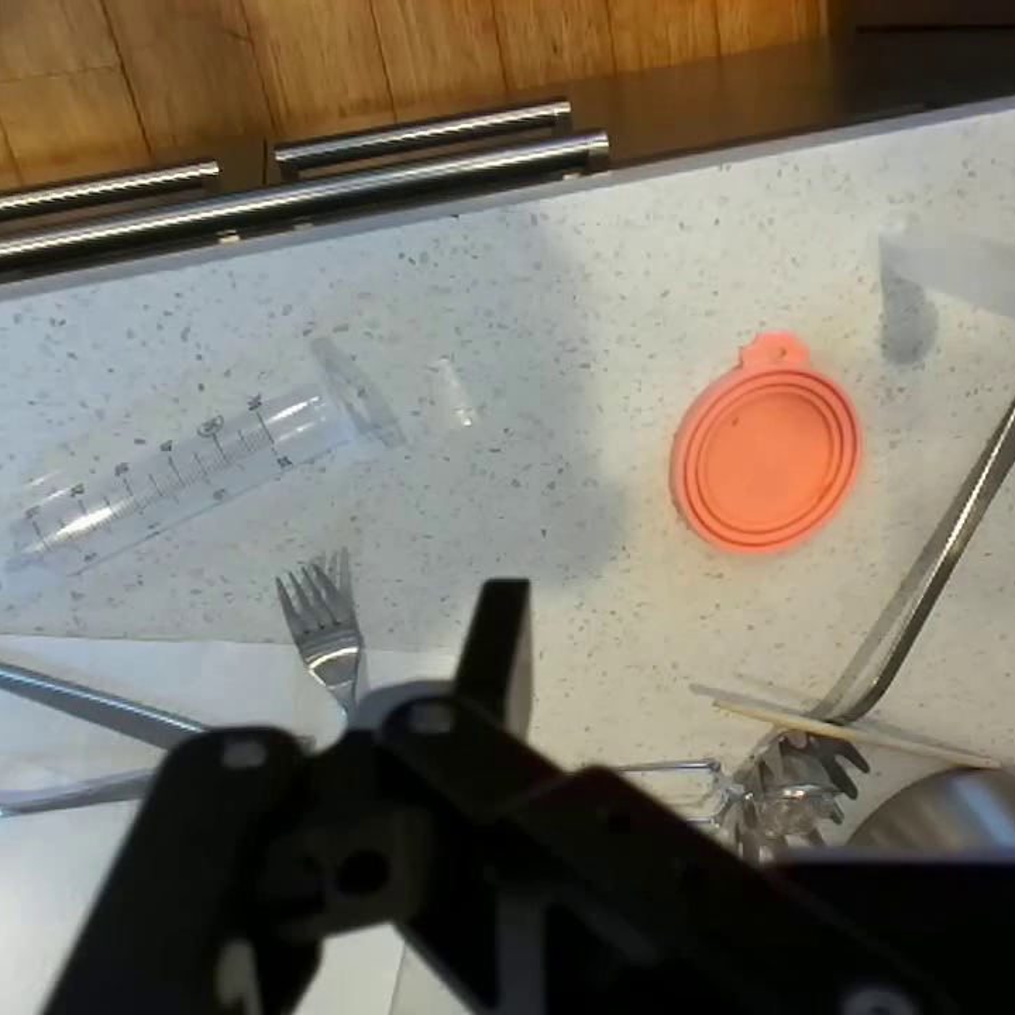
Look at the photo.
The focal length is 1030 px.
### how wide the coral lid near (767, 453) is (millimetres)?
~93 mm

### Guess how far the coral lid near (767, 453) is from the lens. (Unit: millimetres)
~477 mm

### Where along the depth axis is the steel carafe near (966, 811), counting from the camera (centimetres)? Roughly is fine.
~59 cm

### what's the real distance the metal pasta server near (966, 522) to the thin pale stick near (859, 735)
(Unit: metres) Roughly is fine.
~0.12 m

